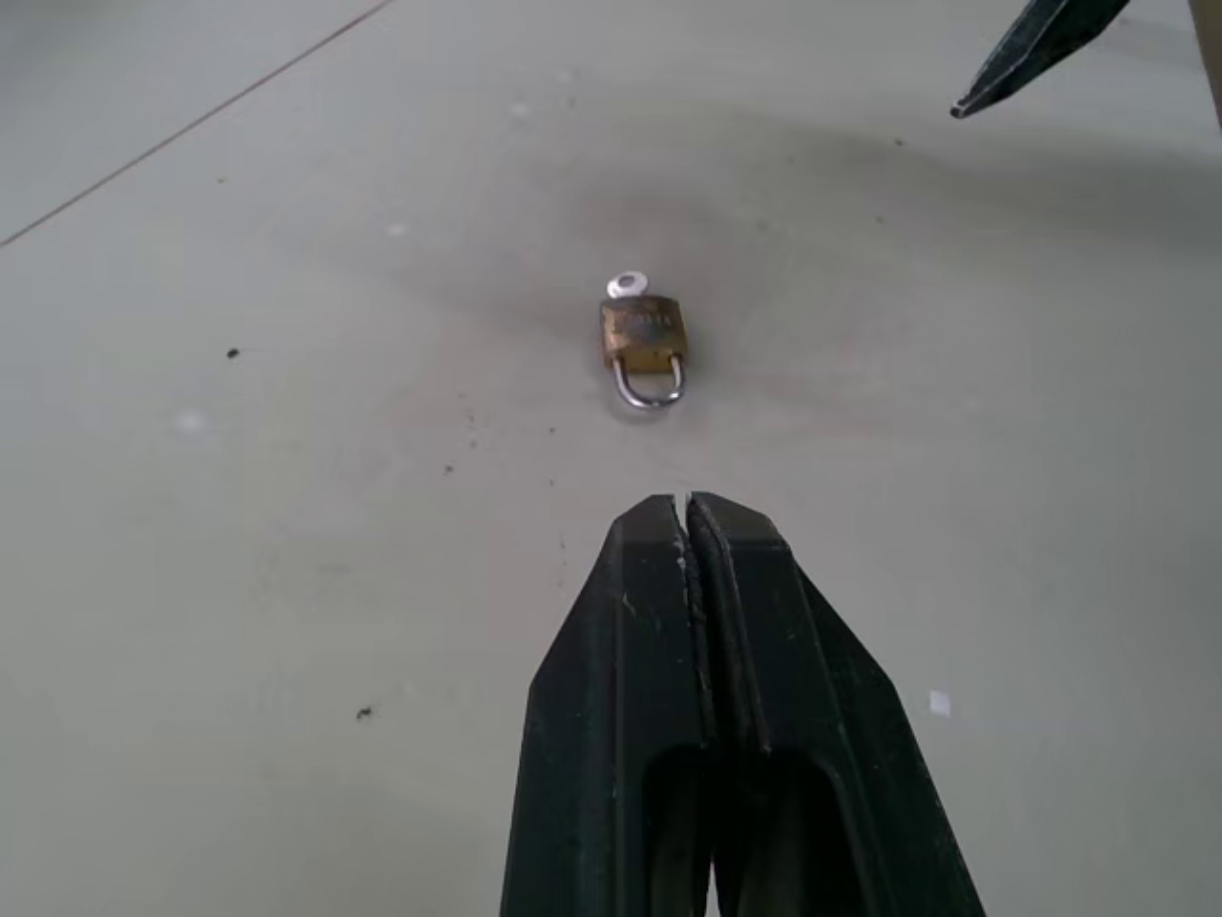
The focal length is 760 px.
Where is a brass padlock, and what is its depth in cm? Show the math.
Location: (642, 323)
Edge pixels: (602, 342), (684, 337)
Size in the image = √((684 - 602)² + (342 - 337)²) = 82 px
True size ≈ 2.3 cm
Depth = focal length · true size / size in the image = 760 · 2.3 / 82 = 21.3 cm
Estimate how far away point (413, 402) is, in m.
0.202
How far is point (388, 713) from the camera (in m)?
0.151
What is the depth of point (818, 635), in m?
0.068
